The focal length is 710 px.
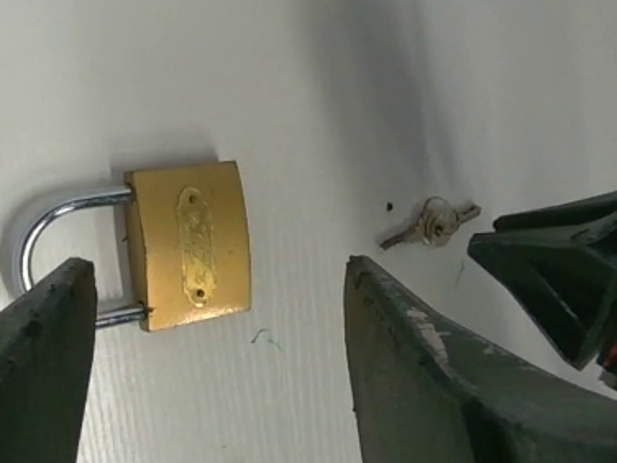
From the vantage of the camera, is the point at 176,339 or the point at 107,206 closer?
the point at 107,206

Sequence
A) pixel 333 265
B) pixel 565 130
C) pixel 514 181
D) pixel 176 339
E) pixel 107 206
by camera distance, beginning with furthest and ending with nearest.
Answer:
pixel 565 130 → pixel 514 181 → pixel 333 265 → pixel 176 339 → pixel 107 206

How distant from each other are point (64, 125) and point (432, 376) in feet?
0.732

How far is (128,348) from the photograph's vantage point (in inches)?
11.62

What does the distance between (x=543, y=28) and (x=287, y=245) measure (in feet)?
0.766

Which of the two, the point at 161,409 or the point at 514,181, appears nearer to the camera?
the point at 161,409

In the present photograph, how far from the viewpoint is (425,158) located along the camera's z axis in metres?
0.395

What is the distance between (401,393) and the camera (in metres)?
0.104

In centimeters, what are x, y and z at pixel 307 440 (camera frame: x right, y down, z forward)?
(-0.2, 10.1, 35.5)

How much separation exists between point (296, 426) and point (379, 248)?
0.324 feet

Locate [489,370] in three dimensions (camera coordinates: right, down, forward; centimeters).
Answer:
(2.2, 1.7, 9.3)

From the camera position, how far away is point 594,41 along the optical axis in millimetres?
487

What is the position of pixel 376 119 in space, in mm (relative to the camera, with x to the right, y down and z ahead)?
(34, -59, 373)

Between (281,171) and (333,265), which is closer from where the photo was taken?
(281,171)

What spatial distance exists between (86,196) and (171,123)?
1.96 inches

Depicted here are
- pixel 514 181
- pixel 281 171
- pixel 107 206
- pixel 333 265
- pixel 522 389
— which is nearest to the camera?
pixel 522 389

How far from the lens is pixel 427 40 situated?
393 millimetres

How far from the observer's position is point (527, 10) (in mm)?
444

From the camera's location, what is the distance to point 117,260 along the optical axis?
0.948 ft

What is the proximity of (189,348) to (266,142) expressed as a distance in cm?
10.1

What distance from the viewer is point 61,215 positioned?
0.274 m

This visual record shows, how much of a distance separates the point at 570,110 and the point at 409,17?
148 millimetres

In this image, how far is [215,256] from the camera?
0.302 m
